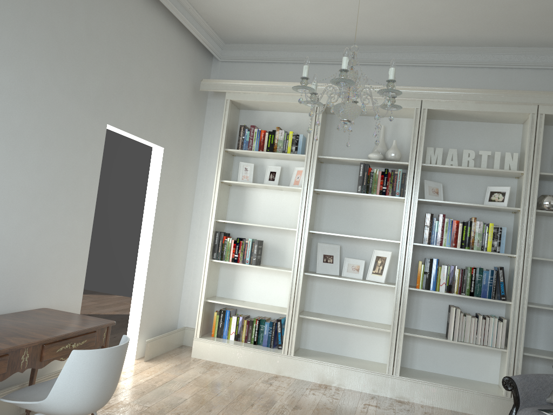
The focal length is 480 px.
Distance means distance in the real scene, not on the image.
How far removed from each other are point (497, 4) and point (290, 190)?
2445 millimetres

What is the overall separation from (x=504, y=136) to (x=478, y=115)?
0.38 meters

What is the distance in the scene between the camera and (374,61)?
490 centimetres

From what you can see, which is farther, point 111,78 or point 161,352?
point 161,352

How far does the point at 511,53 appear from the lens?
15.0ft

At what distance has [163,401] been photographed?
138 inches

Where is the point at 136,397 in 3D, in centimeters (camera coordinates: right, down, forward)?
(-103, 140, 352)

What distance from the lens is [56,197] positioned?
10.7 feet

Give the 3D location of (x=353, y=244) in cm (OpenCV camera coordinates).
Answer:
(78, 37, 484)

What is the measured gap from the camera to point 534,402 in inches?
124

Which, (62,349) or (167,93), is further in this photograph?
(167,93)

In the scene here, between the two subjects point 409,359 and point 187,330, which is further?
point 187,330

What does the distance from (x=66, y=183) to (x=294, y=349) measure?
2.52 metres

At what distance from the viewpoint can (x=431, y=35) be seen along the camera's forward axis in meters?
4.50

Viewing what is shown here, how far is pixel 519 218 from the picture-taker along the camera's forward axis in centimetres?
414

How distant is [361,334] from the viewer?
4.74 metres

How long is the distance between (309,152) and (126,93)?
5.78 feet

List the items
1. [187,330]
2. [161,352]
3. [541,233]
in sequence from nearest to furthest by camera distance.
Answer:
[541,233]
[161,352]
[187,330]

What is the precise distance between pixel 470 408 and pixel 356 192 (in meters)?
2.19

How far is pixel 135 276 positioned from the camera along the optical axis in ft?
14.8

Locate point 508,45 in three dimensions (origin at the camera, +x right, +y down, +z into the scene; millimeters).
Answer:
(2174, -1521, 4489)

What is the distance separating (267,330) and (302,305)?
1.42 ft

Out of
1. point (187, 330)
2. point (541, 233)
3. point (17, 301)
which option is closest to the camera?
point (17, 301)
